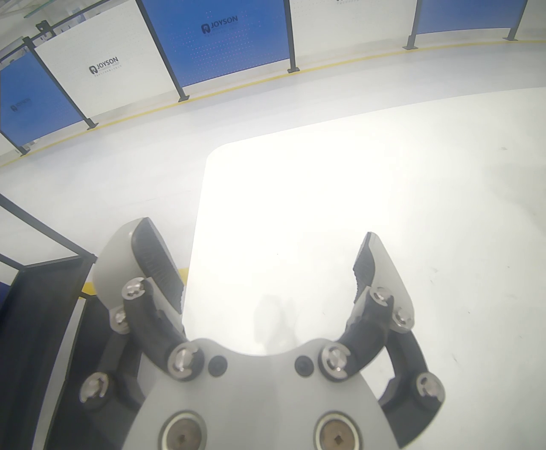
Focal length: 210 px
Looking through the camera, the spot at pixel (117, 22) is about 195 centimeters away.
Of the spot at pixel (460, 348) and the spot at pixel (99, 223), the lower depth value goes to the spot at pixel (460, 348).
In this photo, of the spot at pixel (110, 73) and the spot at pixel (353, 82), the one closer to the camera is the spot at pixel (353, 82).
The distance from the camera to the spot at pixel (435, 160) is 32 centimeters.
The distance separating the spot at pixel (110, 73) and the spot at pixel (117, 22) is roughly 60 centimeters.
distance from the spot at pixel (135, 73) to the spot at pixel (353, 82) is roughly 256 centimeters
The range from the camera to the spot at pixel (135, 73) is 238 centimeters.
